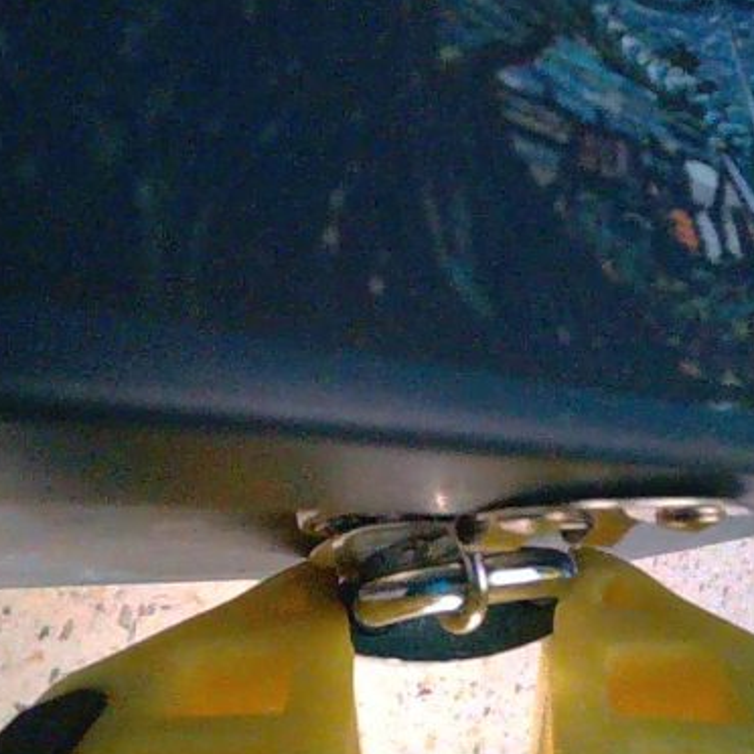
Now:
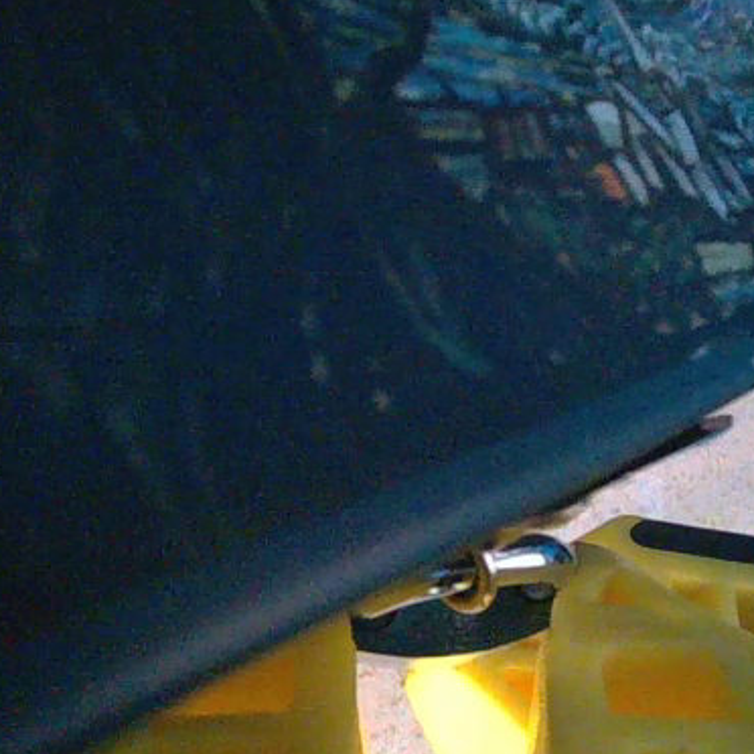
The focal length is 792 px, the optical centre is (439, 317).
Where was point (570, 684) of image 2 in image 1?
on the gripper
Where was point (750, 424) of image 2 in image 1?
out of view
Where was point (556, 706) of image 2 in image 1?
on the gripper
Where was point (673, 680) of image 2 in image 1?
on the gripper
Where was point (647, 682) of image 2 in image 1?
on the gripper
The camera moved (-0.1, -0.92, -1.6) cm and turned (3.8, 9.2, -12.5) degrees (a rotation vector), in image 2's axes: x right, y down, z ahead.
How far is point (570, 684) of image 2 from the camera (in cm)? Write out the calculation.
Same point in image 1: it moves with the camera, so can't triangulate
Depth by eye: about 6.8 cm
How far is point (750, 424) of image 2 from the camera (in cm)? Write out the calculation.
Same point in image 1: out of view, so can't triangulate
Depth by eye: about 37.9 cm
